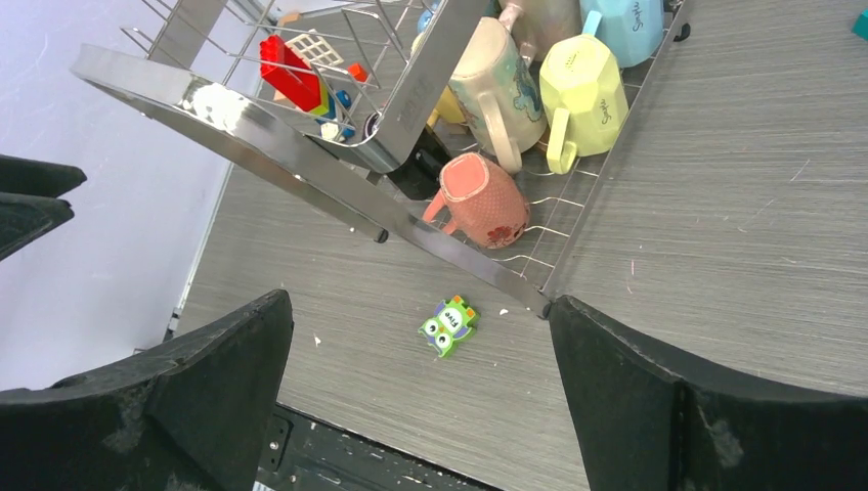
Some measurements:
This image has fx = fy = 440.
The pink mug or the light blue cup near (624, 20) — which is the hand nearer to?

the pink mug

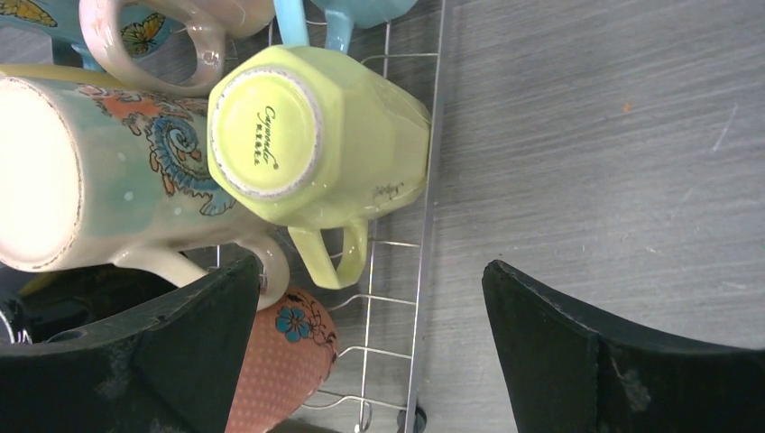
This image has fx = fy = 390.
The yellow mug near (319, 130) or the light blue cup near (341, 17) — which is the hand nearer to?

the yellow mug

